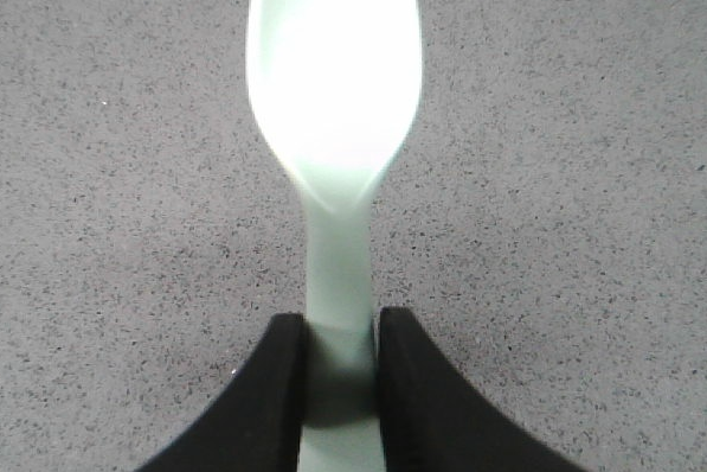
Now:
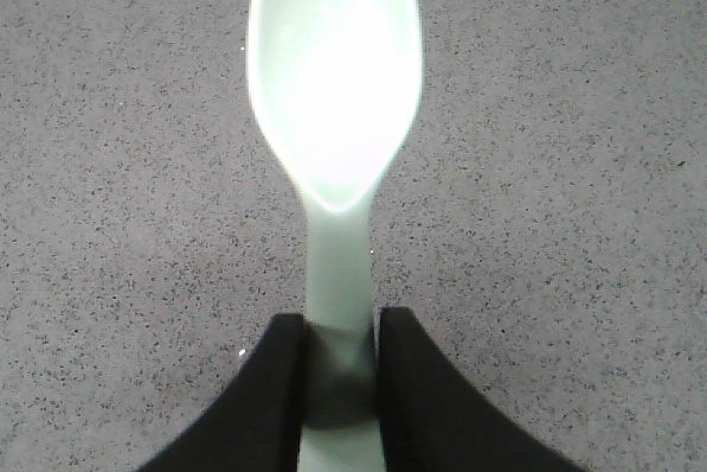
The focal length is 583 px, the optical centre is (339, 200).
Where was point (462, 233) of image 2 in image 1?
[467, 242]
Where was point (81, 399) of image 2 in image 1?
[64, 421]
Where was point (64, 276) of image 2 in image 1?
[45, 290]
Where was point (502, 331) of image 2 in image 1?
[509, 349]
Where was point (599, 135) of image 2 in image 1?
[614, 137]
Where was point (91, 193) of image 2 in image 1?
[73, 201]
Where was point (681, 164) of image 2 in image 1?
[701, 168]
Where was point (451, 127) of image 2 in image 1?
[456, 128]
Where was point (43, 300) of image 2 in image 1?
[23, 316]
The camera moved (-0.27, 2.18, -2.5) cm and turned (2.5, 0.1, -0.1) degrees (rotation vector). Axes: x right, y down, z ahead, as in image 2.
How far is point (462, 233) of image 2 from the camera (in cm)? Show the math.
In image 1: (467, 242)
Lens distortion: small
Corrected for the turn = (467, 242) rotated by (-2.5, -0.1, 0.1) degrees = (466, 268)
Shift in y = 268 - 233 = 35 px
Pixels from centre = 268 - 200 = 68 px
Depth = (focal length * move down - pixels from centre * move ahead) / shift = (583 * 2.18 - 68 * (-2.5)) / 35 = (1270.94 - (-170)) / 35 = 1440.94 / 35 = 41.2 cm
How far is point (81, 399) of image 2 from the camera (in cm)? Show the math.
In image 1: (64, 421)
Lens distortion: small
Corrected for the turn = (64, 421) rotated by (-2.5, -0.1, 0.1) degrees = (57, 450)
Shift in y = 450 - 399 = 51 px
Pixels from centre = 450 - 200 = 250 px
Depth = (focal length * move down - pixels from centre * move ahead) / shift = (583 * 2.18 - 250 * (-2.5)) / 51 = (1270.94 - (-625)) / 51 = 1895.94 / 51 = 37.2 cm
